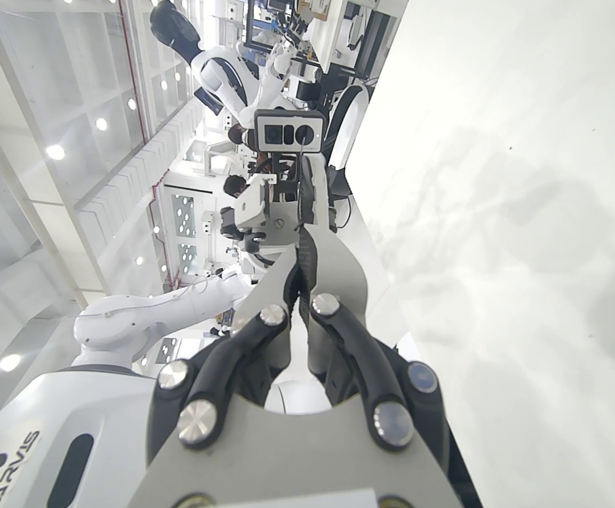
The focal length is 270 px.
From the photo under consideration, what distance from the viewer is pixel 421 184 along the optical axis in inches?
12.03

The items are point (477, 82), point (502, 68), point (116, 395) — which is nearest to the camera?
point (502, 68)

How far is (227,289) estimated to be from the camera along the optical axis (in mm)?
627

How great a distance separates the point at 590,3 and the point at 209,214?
5.816m

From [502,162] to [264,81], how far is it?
1.434 meters

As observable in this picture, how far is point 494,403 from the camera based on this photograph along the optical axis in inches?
7.56

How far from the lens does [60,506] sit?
271 millimetres

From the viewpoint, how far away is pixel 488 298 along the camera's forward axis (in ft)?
0.682

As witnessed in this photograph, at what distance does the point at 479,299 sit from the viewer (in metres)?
0.215

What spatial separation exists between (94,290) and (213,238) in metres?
2.286

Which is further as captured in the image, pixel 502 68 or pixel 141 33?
pixel 141 33

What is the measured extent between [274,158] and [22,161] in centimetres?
446.8

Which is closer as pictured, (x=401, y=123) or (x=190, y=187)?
(x=401, y=123)

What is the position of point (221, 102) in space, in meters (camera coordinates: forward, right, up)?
(1.447, -0.488, 0.878)

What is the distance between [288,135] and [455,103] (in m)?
0.182

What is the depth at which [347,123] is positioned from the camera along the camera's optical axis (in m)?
1.665

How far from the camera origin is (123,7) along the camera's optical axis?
3.855 m

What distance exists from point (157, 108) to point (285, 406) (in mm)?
6420

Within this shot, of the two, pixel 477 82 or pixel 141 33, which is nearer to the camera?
pixel 477 82

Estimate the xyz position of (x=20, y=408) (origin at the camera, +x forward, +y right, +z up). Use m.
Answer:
(0.334, -0.385, -0.207)

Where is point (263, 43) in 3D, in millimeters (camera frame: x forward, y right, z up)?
(2163, -371, 1833)

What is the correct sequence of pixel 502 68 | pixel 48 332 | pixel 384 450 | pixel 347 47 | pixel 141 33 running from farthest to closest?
1. pixel 141 33
2. pixel 48 332
3. pixel 347 47
4. pixel 502 68
5. pixel 384 450

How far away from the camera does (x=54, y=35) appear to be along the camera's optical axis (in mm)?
3156
